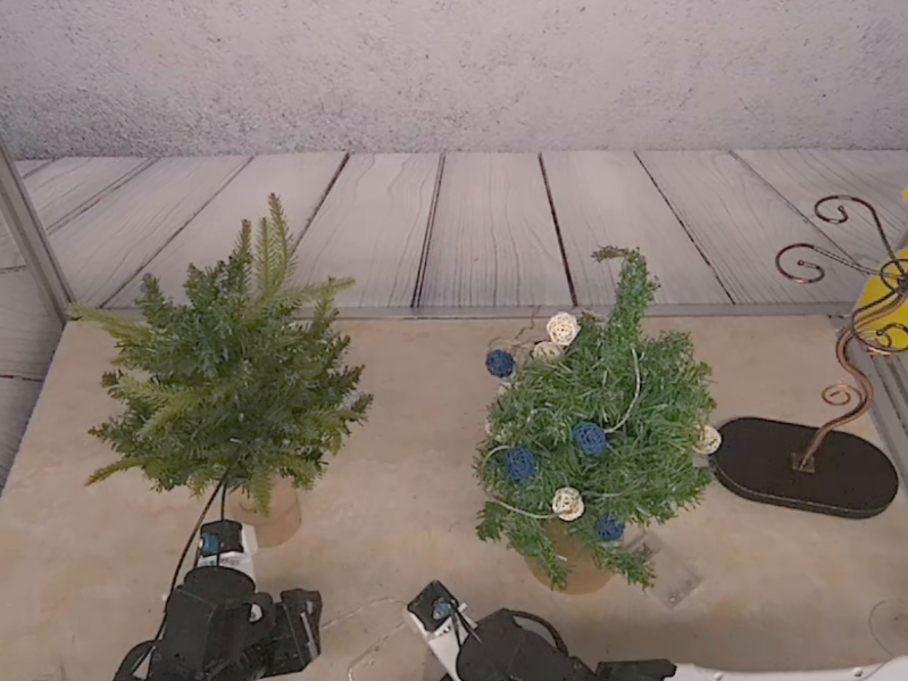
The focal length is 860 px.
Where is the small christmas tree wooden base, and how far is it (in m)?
(567, 556), 0.835 m
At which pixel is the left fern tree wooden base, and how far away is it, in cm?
(239, 378), 72.2 cm
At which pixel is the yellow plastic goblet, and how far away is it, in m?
(900, 304), 0.840 m
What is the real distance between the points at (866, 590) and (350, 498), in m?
0.59
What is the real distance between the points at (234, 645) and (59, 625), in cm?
37.0
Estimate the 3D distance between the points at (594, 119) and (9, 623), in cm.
89.3
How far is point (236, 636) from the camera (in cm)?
67.3
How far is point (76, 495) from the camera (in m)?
1.05
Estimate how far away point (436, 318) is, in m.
1.27
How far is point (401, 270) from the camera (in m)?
1.22
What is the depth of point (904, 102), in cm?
102.9
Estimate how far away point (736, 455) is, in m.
1.05
